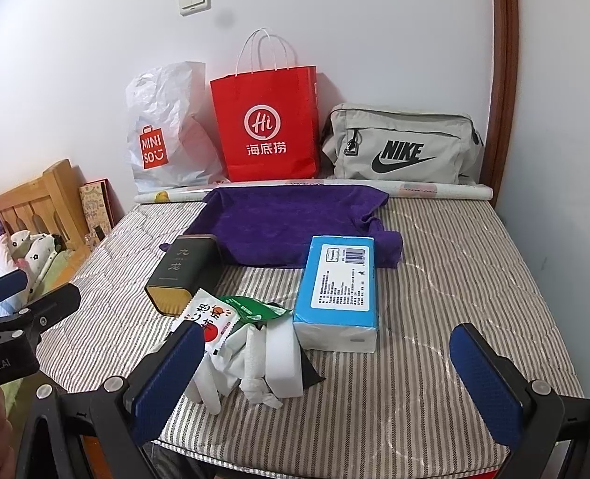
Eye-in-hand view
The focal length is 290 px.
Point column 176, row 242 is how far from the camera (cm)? 43.9
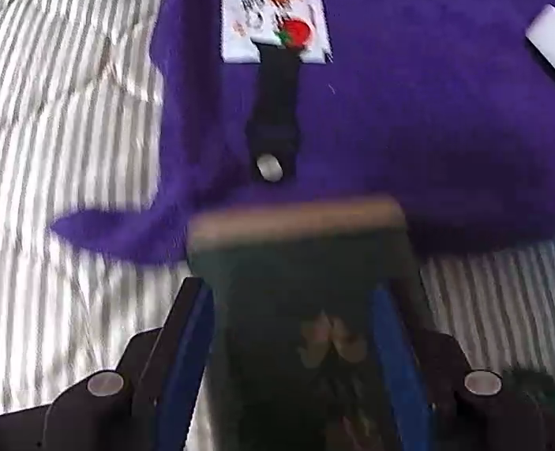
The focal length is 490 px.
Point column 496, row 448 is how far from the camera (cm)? 6.4
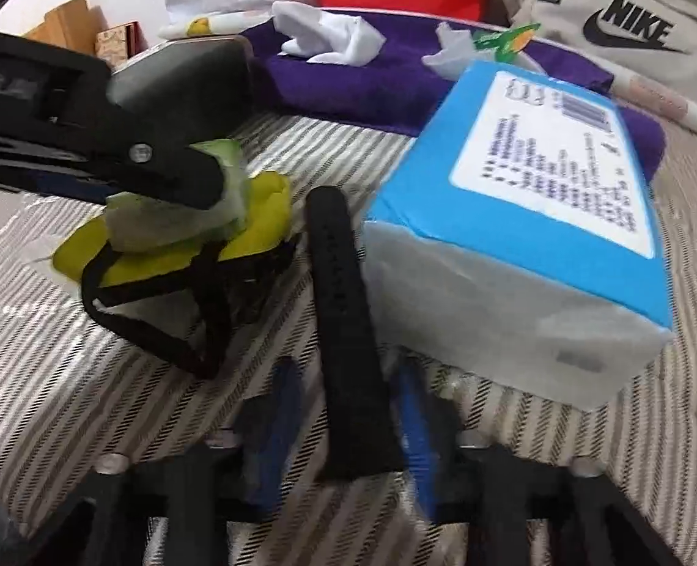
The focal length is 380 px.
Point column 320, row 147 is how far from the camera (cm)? 22.2
